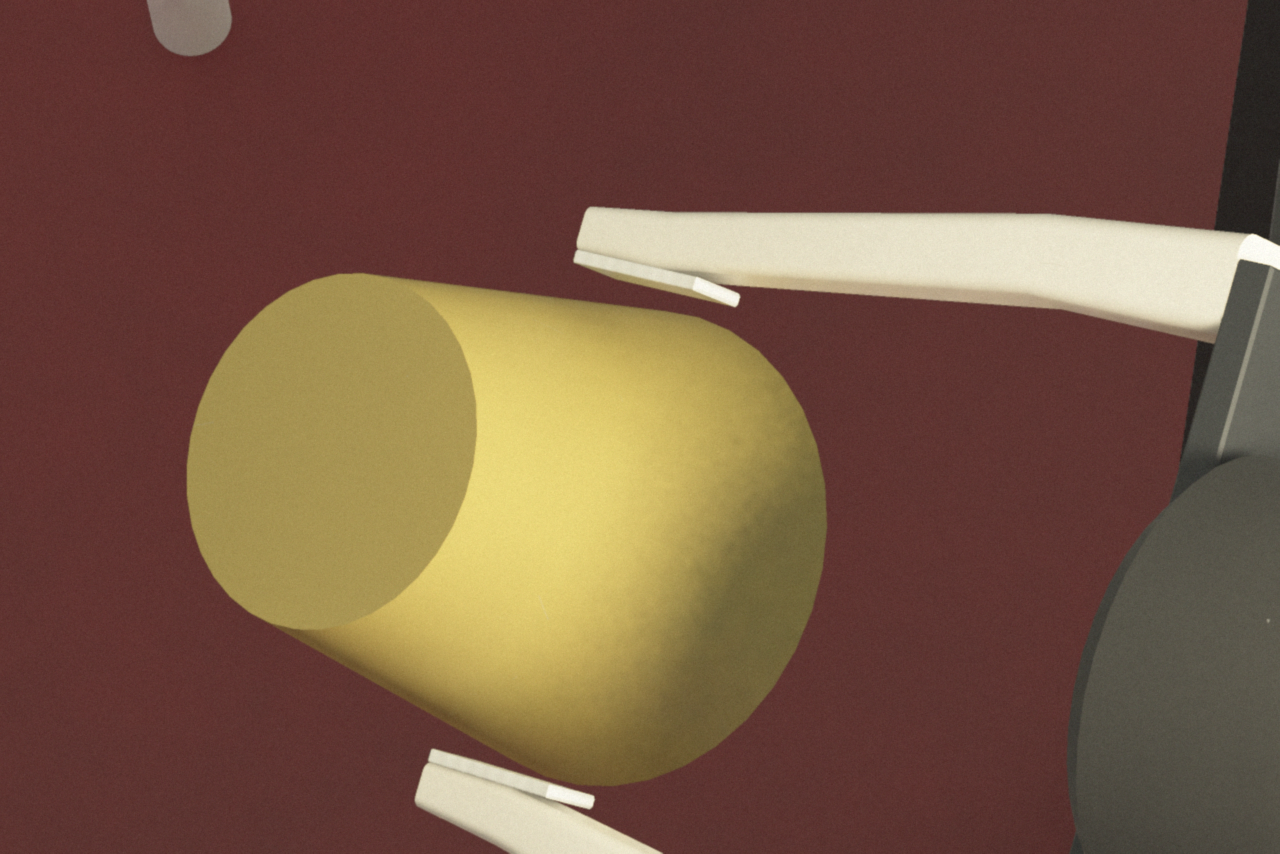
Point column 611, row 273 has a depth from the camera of 0.8 metres.
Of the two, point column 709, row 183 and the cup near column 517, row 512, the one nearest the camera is the cup near column 517, row 512.
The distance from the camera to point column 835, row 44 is 2.0 metres.
